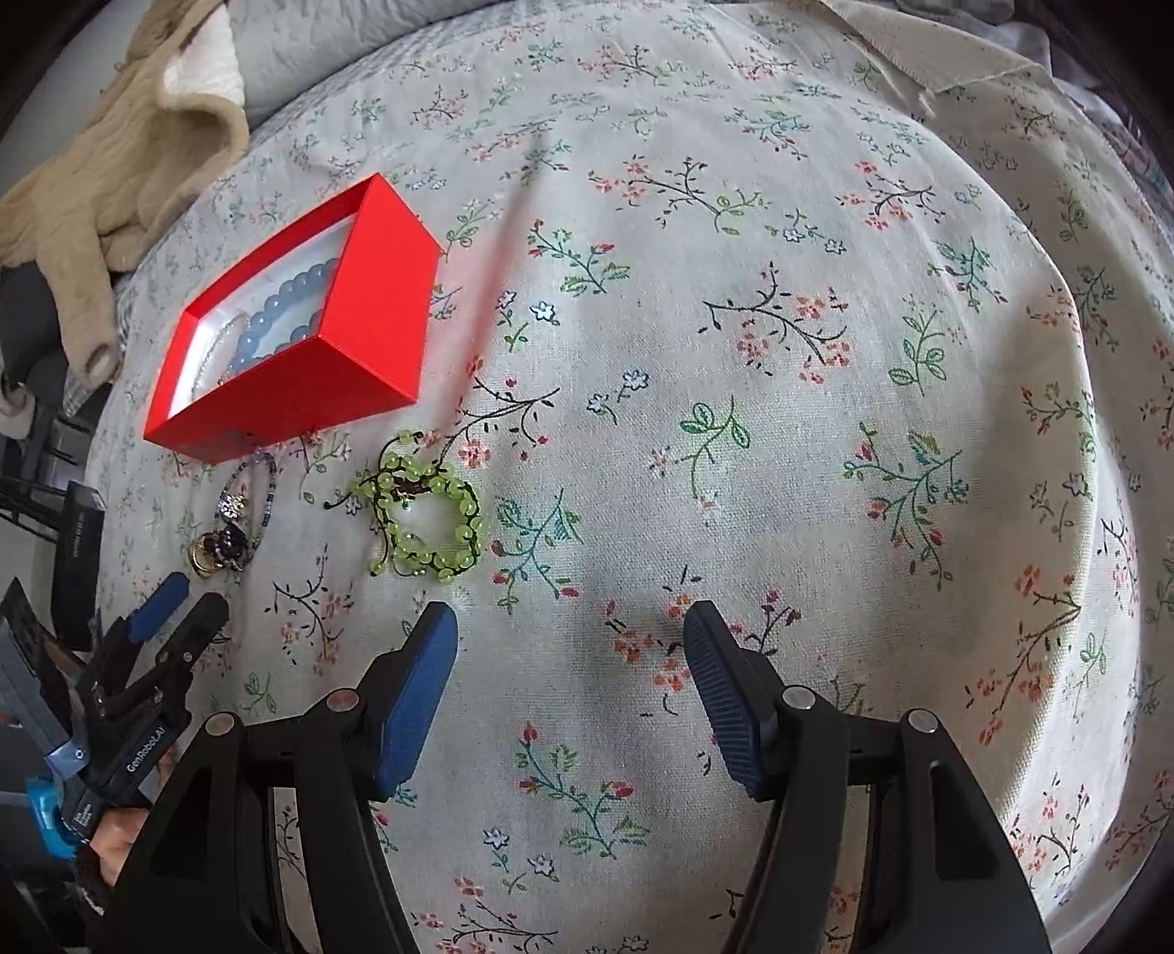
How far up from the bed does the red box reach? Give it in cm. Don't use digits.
Six centimetres
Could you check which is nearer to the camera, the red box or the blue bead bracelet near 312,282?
The red box
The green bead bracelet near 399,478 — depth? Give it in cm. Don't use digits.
Sixteen centimetres
